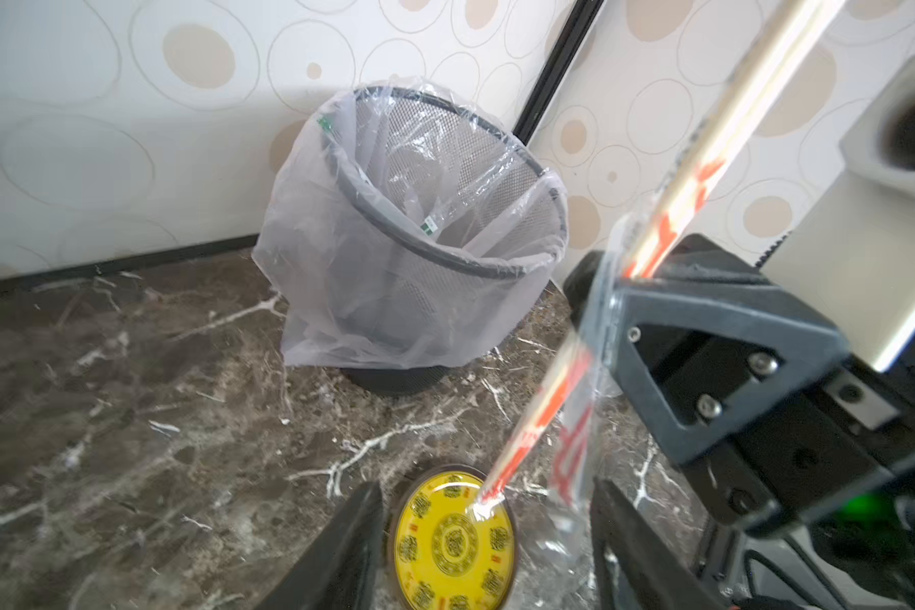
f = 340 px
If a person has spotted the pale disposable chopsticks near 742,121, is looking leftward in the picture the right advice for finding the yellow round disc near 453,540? yes
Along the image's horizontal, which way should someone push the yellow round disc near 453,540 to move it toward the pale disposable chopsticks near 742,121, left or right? right
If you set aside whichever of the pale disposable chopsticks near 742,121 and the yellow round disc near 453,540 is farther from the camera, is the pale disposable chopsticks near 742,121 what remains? yes
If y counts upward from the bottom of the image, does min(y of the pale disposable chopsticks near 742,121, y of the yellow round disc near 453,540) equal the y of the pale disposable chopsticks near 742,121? no
